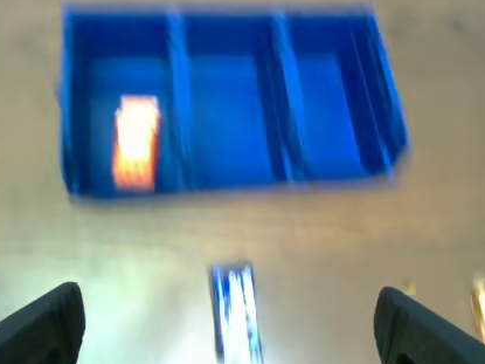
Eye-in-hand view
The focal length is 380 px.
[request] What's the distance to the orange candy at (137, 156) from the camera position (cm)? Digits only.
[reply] 34.0
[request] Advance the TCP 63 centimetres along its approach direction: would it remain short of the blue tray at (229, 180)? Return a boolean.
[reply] false
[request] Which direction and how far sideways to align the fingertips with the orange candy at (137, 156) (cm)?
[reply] left by 9.0
